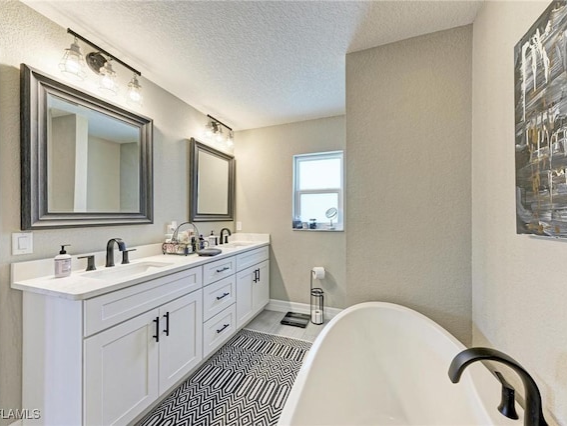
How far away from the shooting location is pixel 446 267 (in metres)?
1.52

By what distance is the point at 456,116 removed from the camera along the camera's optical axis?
149 cm

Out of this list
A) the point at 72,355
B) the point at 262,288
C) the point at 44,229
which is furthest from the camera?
the point at 262,288

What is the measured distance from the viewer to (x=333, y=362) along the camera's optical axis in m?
1.26

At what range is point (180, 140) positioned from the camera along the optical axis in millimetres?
2434

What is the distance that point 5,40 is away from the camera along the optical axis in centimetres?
130

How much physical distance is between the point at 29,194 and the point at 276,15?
1.72 metres

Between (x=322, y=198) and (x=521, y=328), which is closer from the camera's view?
(x=521, y=328)

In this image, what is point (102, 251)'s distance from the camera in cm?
173

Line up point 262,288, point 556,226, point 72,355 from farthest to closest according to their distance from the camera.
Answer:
point 262,288 → point 72,355 → point 556,226

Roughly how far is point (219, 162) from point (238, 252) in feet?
3.98

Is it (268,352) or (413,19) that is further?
(268,352)

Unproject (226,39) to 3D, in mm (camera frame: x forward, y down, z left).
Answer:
(1630, -1167, 382)

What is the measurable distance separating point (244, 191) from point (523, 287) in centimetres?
283

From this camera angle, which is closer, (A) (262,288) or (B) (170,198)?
(B) (170,198)

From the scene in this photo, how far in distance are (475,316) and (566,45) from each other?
1.38 metres

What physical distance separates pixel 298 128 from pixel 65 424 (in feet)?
9.93

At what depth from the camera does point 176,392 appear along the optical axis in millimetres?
1688

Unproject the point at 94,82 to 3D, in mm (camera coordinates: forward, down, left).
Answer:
(1691, -895, 1295)

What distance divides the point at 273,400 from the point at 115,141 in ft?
7.10

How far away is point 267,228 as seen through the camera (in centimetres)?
314

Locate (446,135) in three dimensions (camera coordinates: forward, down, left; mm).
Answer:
(1518, -500, -1059)

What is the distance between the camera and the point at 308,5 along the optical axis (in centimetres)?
136
